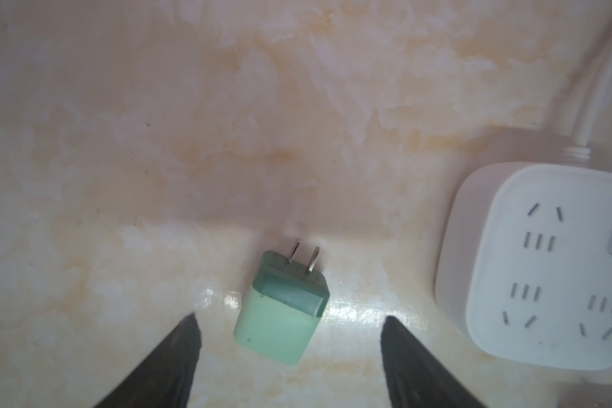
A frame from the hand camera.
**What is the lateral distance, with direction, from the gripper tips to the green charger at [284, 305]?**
Left 0.001 m

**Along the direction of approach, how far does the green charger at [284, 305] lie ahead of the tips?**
0.027 m

